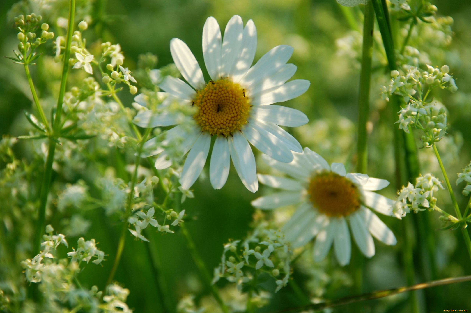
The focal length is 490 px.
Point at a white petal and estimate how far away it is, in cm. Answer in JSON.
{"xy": [212, 47], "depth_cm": 12.8}
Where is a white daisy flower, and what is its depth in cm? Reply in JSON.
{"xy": [232, 104], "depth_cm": 13.1}
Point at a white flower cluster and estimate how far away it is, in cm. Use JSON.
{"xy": [259, 256], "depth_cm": 12.2}
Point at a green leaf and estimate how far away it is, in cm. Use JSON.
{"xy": [32, 136], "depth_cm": 11.0}
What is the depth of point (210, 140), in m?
0.13
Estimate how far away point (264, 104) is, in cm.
12.9
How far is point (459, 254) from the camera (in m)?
0.17
